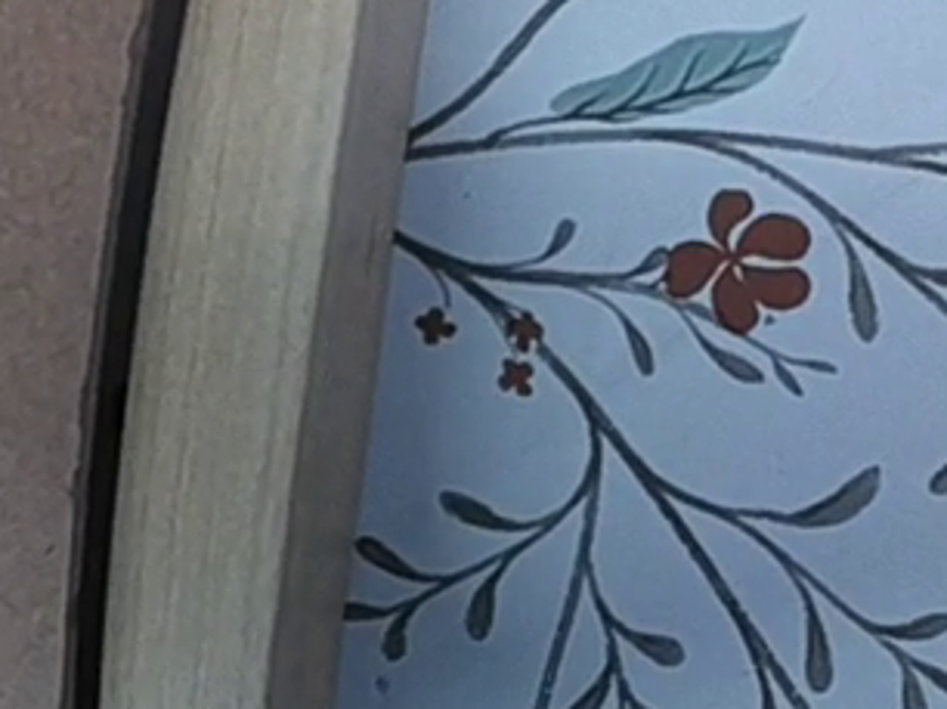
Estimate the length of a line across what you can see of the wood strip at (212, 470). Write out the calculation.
Actual size ≈ 2.6 cm
Endpoints: (124, 459), (357, 489)
Size in pixels = sqrt((357 - 124)^2 + (489 - 459)^2) = 235 px
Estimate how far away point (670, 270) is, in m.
0.112
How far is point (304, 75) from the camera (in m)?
0.106
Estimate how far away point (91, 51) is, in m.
0.113
